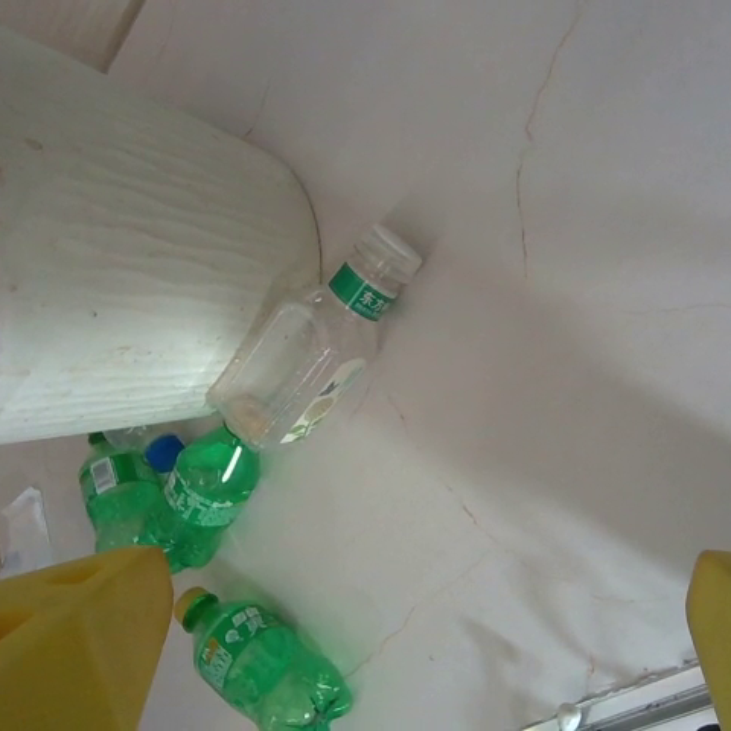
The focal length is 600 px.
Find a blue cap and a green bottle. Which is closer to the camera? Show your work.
Blue cap: at (162, 453), depth ≈ 50.3 cm
Green bottle: at (258, 663), depth ≈ 40.1 cm
Depths: 40.1 < 50.3
Closer: green bottle
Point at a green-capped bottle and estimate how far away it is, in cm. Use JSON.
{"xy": [118, 483], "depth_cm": 51.5}
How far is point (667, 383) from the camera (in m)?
0.298
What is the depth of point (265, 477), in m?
0.470
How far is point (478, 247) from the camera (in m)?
0.361
